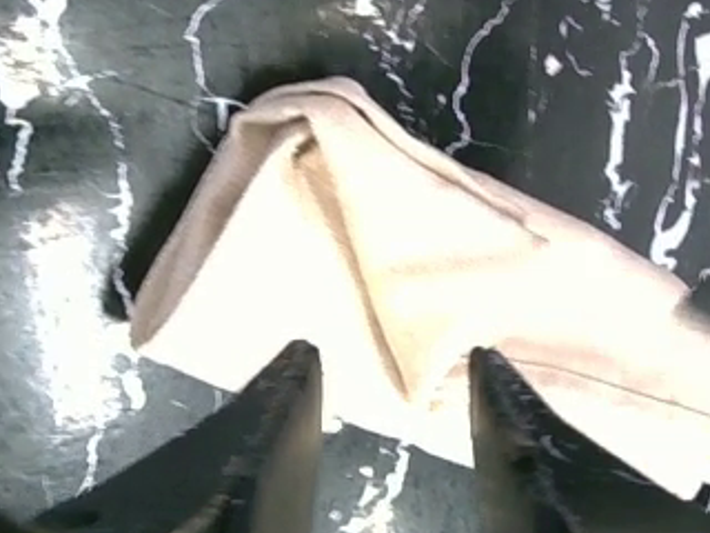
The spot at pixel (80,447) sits 9.6 inches from the camera.
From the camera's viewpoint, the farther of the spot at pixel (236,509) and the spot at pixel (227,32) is the spot at pixel (227,32).
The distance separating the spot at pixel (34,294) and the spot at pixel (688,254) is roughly 10.1 inches.
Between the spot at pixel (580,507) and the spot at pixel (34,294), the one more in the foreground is the spot at pixel (580,507).
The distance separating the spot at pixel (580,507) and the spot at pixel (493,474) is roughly 1.0 inches.
